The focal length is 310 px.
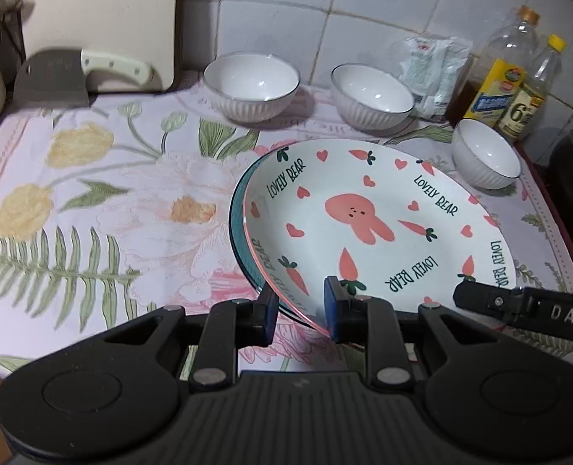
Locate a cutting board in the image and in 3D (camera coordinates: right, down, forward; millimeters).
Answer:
[98, 8], at (-246, -280, 269)

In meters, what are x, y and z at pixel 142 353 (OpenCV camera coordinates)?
(-0.036, 0.030, 0.068)

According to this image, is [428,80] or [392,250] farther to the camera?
[428,80]

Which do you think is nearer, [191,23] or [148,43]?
[148,43]

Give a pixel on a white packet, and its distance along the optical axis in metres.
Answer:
[432,71], 0.382 metres

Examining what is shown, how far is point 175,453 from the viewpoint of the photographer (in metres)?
0.041

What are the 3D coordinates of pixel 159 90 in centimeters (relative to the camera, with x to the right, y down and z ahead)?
(-18.2, -19.7, 38.4)

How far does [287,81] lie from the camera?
14.36 inches

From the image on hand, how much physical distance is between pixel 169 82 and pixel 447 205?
0.371 metres

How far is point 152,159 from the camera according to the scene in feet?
1.060

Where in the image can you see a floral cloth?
(107,205)

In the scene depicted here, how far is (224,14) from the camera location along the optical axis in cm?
34.5

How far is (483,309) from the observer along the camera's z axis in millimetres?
143

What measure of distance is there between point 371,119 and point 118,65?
0.337m

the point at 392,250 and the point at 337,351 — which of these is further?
the point at 337,351

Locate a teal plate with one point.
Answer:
(238, 231)

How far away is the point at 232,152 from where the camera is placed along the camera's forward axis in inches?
13.63

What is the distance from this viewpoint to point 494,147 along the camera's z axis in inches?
15.34

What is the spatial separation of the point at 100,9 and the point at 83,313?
1.184 ft

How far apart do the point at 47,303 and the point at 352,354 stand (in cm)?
27.7

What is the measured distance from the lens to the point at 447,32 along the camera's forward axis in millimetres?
355

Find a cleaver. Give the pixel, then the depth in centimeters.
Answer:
(73, 77), 31.9 centimeters
